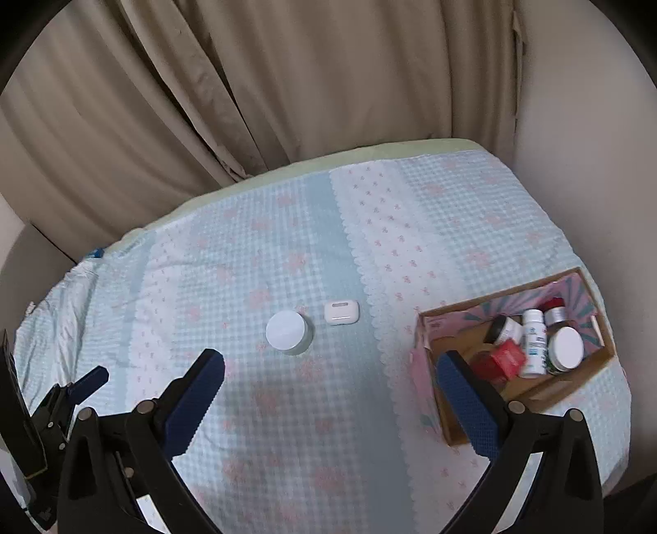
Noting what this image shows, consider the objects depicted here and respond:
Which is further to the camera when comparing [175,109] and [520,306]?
[175,109]

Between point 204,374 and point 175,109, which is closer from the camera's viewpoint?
point 204,374

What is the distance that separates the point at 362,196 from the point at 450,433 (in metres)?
0.490

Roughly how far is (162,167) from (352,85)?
634mm

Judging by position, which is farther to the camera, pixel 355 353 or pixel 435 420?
pixel 355 353

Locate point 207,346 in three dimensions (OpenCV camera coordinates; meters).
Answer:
(-0.235, 0.124, 0.438)

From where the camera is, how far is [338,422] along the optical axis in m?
0.332

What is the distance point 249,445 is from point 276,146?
2.662 ft

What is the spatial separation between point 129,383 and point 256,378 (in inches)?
14.20

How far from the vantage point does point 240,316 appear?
456 mm

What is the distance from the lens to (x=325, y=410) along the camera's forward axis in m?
0.346

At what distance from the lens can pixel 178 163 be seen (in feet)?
2.122

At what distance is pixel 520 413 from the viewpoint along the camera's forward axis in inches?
2.18

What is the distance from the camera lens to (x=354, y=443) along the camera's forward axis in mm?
310

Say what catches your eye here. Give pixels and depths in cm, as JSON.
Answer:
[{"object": "box", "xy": [452, 317], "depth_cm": 29.6}]

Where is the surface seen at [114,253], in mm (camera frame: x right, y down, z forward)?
(-813, -112, 697)

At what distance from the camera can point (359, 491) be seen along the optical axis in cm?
26.6

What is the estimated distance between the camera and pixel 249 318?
1.475 feet
